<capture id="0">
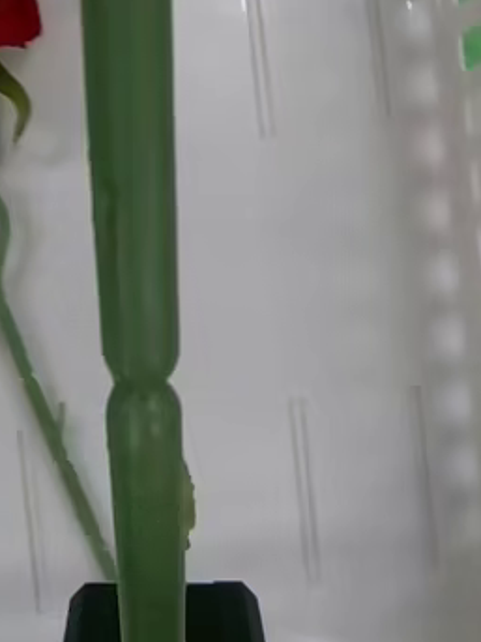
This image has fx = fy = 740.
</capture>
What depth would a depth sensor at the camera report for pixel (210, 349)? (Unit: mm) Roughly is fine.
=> 289
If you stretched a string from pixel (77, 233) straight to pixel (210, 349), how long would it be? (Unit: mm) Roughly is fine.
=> 68
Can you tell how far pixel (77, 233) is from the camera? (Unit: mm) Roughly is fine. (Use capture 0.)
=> 277
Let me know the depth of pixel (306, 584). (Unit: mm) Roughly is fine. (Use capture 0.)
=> 305
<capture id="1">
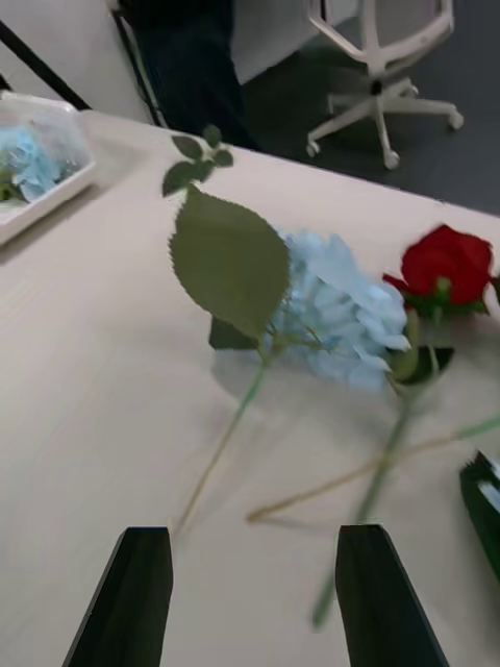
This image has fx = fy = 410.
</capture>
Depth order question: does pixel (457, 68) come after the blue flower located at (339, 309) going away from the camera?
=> yes
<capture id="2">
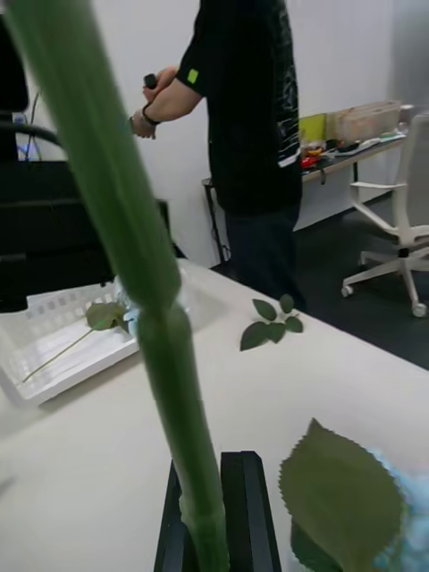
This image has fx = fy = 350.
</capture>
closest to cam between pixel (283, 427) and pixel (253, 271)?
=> pixel (283, 427)
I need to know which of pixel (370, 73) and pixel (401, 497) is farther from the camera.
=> pixel (370, 73)
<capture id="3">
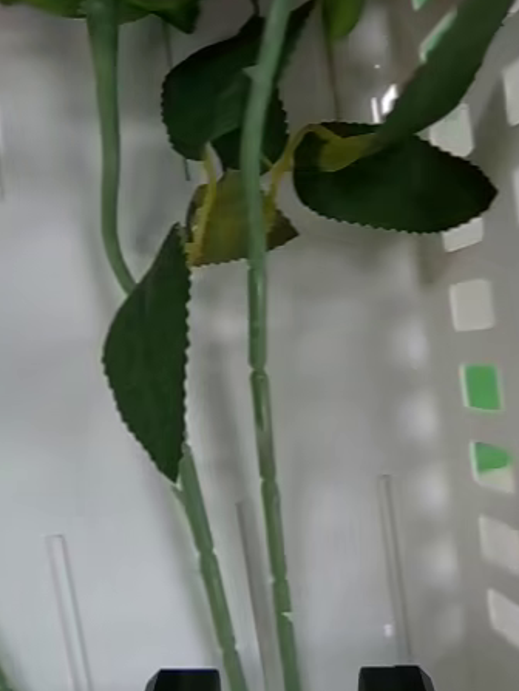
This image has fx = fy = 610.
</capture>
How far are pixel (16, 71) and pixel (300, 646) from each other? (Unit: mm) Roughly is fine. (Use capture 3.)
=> 201
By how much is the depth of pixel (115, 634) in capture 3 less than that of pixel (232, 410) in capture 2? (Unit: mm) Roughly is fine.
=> 319
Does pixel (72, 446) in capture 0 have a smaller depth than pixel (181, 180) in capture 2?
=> yes
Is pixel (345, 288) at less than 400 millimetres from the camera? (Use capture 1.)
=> yes
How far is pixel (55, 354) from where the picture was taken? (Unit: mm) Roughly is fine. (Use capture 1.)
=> 452
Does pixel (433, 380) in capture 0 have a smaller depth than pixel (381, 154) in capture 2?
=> yes
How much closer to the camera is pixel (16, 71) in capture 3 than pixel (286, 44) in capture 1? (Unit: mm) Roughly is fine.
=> 2624
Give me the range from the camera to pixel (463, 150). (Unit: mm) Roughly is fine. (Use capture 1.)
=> 1750
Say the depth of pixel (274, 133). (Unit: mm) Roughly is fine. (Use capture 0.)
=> 287
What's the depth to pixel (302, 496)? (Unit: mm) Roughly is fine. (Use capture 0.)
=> 301
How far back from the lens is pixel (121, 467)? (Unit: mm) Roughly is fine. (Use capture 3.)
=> 187
